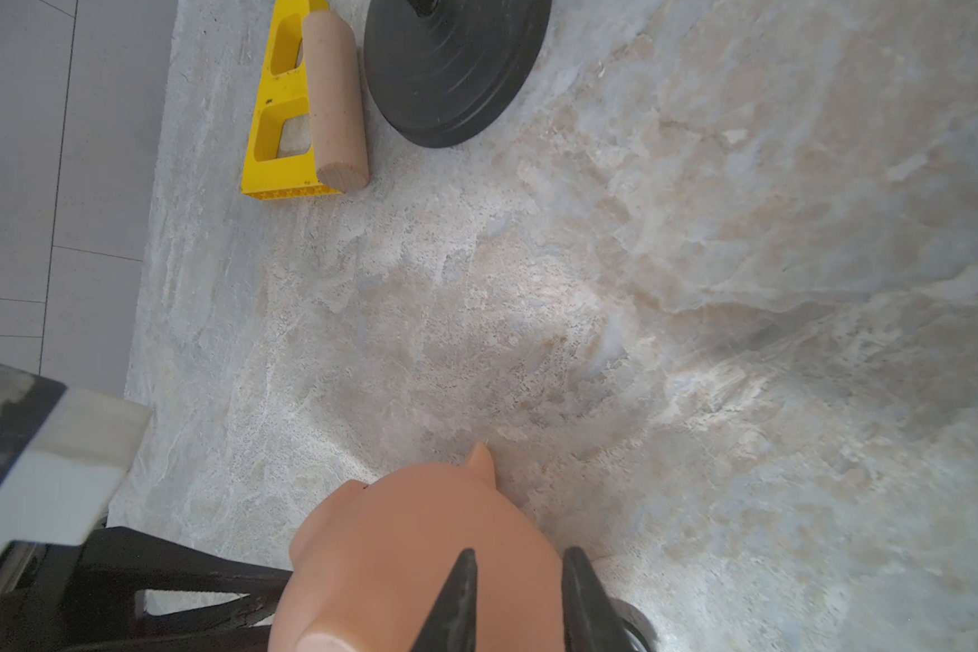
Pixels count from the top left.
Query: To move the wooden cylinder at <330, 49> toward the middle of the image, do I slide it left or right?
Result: right
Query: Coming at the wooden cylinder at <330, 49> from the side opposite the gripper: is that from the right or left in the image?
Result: left
